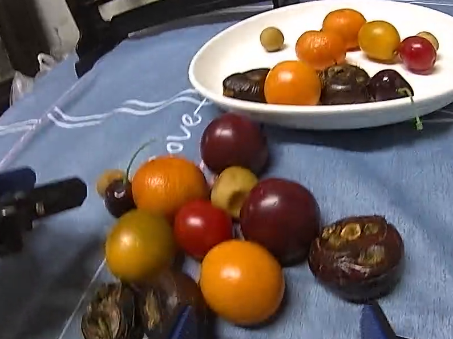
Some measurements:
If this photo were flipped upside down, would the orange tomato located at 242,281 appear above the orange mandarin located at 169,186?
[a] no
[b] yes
b
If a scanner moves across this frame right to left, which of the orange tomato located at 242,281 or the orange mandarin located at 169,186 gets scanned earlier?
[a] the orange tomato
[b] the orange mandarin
a
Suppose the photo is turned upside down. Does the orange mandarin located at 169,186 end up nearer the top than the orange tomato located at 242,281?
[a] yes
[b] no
b
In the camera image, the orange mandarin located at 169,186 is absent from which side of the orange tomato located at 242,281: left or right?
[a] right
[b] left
a
